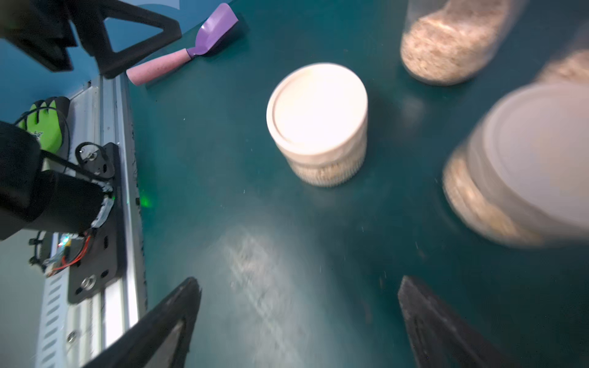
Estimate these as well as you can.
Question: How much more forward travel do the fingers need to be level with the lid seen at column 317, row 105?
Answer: 10.6 cm

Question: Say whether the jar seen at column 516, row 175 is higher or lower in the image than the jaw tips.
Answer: higher

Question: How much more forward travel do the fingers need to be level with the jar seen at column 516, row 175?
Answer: 3.6 cm

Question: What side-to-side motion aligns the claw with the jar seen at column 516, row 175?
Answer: right by 11.8 cm

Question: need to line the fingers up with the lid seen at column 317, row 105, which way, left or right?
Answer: right

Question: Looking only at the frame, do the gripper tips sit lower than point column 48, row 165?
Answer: yes

